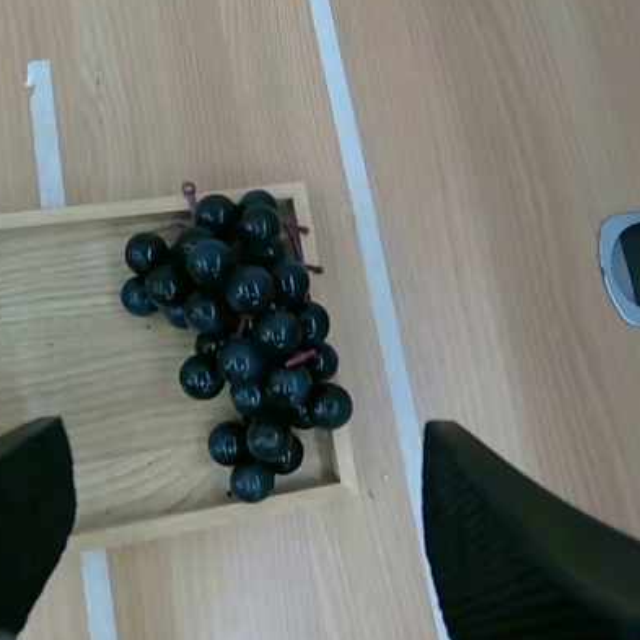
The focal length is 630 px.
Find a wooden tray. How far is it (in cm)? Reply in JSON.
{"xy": [48, 344], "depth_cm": 30.8}
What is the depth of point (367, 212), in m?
0.36
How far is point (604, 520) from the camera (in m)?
0.34
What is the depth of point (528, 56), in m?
0.39
